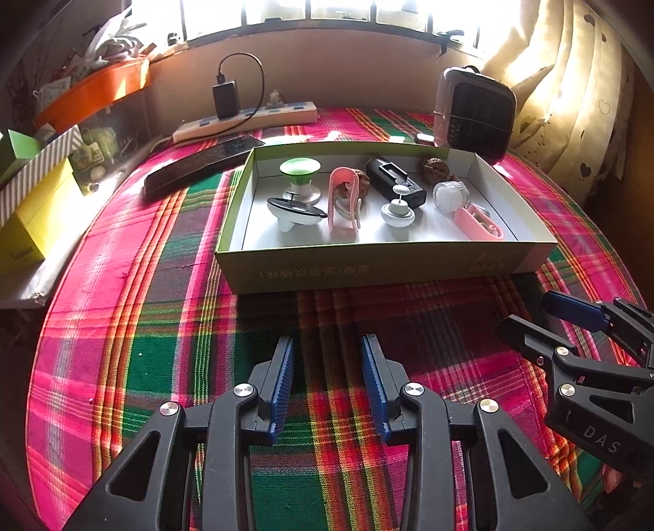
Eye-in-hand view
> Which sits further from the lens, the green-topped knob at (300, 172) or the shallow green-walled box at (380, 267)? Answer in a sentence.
The green-topped knob, it's more distant.
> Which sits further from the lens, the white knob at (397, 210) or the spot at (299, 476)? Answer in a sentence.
The white knob at (397, 210), it's more distant.
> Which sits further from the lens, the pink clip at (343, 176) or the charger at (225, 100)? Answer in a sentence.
The charger, it's more distant.
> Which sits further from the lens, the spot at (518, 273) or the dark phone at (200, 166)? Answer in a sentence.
The dark phone at (200, 166), it's more distant.
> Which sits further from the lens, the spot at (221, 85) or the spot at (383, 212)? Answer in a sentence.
The spot at (221, 85), it's more distant.
